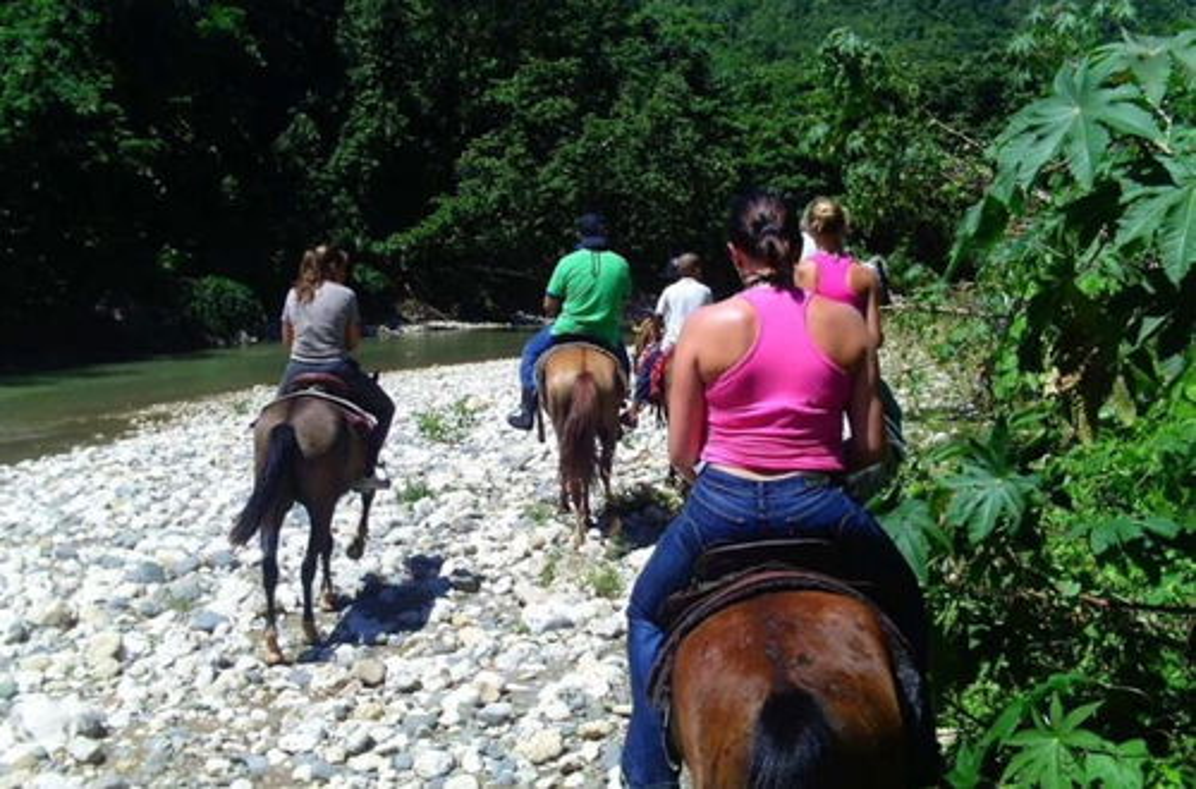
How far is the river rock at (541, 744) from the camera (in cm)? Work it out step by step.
Endpoints: (518, 746), (564, 746)
Real size ~ 20.1 cm
Size in pixels = 564 - 518 = 46 px
Focal length ~ 1280 px
Depth = focal length * real size / size in pixels = 1280 * 20.1 / 46 = 559.3 cm
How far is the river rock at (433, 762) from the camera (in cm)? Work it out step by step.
Endpoints: (413, 763), (454, 763)
Real size ~ 17.8 cm
Size in pixels = 454 - 413 = 41 px
Depth = focal length * real size / size in pixels = 1280 * 17.8 / 41 = 555.7 cm
